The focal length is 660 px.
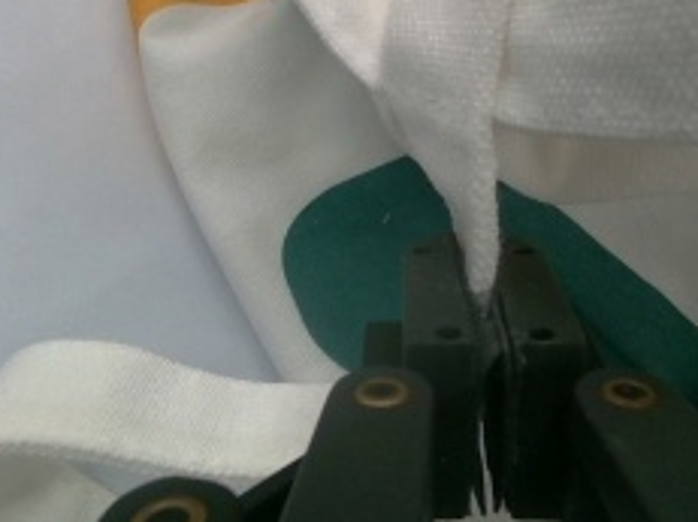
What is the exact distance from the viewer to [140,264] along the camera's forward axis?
16.5 centimetres

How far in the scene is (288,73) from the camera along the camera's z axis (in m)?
0.161

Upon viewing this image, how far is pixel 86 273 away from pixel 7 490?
63 millimetres

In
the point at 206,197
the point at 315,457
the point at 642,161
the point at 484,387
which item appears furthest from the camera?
the point at 206,197

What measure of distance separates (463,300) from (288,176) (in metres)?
0.084

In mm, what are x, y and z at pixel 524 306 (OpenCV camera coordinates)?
(23, 6, 84)

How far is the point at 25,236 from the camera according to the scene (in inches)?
6.36

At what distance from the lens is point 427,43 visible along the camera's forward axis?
0.298ft

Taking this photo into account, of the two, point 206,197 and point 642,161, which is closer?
point 642,161

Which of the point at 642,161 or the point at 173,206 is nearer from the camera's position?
the point at 642,161

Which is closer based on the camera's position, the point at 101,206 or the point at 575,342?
the point at 575,342

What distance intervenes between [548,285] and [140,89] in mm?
143

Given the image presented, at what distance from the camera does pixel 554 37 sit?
7.8 cm

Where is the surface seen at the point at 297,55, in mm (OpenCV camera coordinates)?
(-12, -50, 160)

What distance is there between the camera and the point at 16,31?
189 millimetres

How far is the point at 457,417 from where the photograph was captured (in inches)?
3.12

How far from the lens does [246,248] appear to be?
0.157 m

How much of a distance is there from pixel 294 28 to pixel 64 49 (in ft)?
0.241

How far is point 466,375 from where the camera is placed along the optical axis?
7.8 centimetres

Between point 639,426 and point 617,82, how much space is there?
0.124 feet

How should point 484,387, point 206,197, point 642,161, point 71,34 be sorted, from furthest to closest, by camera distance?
point 71,34
point 206,197
point 642,161
point 484,387

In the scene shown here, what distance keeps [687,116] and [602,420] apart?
3.3 cm

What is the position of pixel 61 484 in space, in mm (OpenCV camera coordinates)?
(-47, 37, 114)
